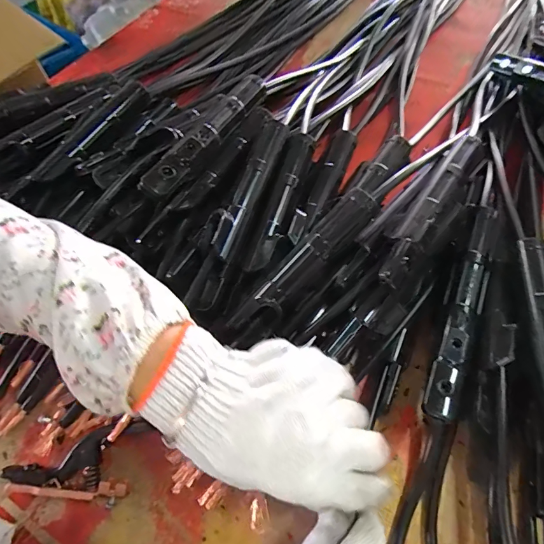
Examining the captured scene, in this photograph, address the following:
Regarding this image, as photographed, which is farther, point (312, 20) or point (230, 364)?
point (312, 20)

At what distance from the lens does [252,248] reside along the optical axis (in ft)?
1.08

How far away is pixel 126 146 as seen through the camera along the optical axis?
1.251 feet

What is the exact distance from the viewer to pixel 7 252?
0.22 m

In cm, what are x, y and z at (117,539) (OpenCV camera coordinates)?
(-11.9, 20.7, 30.2)

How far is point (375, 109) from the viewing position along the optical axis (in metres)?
0.51

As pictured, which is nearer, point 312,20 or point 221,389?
point 221,389

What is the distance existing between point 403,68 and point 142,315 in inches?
20.72

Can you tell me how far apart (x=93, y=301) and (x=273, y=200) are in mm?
188

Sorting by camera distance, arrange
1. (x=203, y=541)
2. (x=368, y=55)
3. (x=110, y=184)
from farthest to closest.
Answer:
(x=368, y=55)
(x=110, y=184)
(x=203, y=541)

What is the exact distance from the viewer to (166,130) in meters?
0.38

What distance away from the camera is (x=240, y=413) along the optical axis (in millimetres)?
207

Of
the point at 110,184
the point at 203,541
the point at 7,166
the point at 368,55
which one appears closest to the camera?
the point at 203,541

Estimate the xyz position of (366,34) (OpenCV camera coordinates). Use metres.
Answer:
(0.146, -0.365, 0.573)

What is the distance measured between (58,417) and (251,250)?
223 mm

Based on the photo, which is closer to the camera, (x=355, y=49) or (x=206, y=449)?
(x=206, y=449)

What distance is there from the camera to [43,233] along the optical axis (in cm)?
24.7

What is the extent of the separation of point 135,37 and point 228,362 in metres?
0.72

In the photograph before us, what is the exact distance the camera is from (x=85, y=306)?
215 mm

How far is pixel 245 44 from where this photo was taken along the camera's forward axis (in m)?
0.59

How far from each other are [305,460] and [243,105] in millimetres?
337

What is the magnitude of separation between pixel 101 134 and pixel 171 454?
12.10 inches

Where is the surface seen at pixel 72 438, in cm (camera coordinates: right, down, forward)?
(-17.1, 14.4, 33.7)
